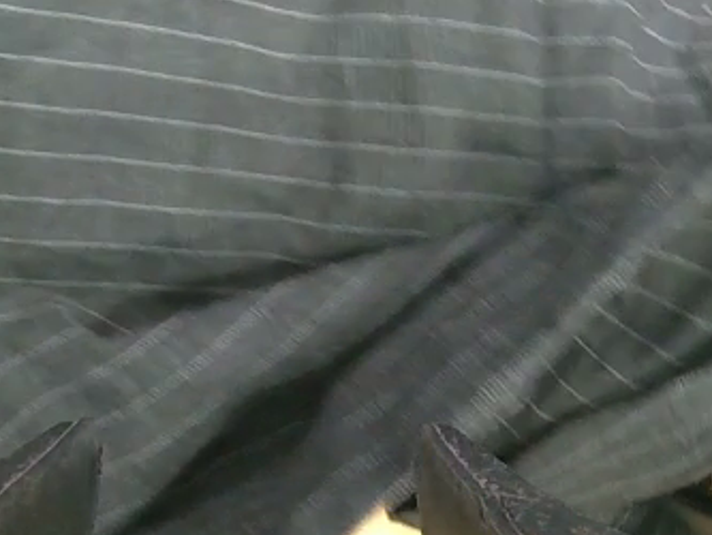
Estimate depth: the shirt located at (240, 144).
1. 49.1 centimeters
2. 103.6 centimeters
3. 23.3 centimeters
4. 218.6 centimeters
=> 3.
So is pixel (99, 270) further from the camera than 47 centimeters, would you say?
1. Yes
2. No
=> 2.
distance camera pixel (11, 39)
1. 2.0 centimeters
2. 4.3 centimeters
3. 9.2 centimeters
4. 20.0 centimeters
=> 4.
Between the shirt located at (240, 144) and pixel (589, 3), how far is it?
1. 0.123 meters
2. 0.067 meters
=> 1.
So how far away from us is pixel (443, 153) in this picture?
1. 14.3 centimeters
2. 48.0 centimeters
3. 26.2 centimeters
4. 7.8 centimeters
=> 3.
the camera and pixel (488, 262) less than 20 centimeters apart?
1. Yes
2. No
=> 2.
